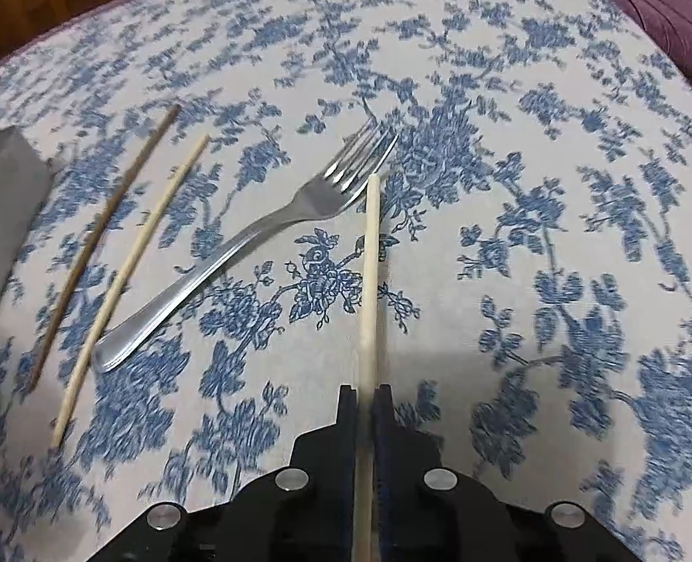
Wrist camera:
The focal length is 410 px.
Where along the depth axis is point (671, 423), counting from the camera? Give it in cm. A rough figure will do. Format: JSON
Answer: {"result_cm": 12}
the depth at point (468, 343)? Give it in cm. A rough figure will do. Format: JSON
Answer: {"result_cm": 15}
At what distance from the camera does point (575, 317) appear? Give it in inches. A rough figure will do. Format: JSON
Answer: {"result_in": 6}
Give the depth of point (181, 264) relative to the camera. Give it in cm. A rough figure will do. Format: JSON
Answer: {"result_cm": 19}
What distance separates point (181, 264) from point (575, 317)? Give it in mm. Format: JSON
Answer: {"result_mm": 179}
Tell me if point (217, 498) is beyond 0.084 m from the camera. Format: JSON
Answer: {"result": true}
